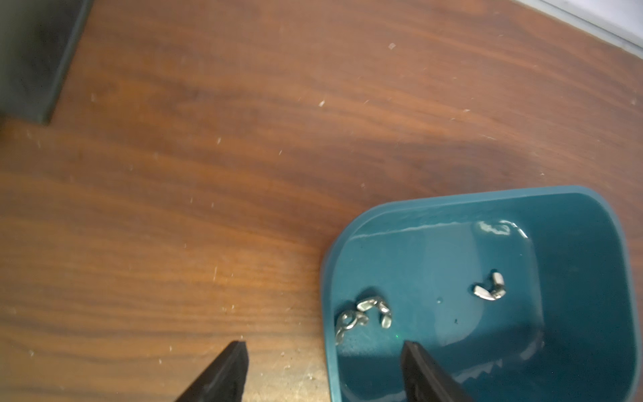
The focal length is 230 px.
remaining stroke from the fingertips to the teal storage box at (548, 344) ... 8.4 cm
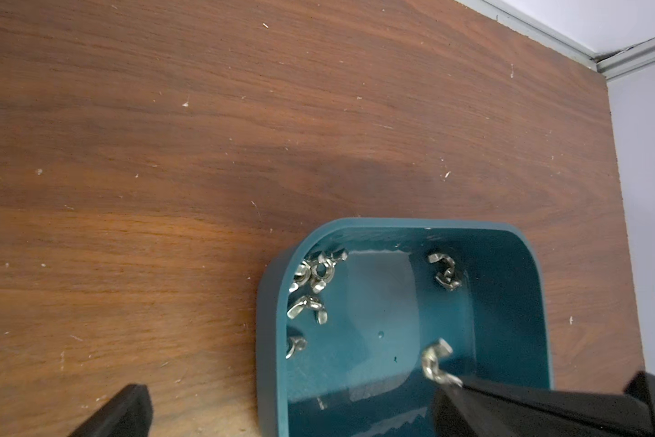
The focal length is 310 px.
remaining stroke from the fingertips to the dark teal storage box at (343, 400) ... 8.8 cm
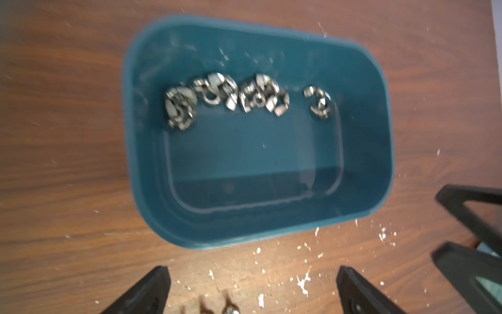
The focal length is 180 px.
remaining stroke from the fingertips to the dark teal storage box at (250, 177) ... 11.9 cm
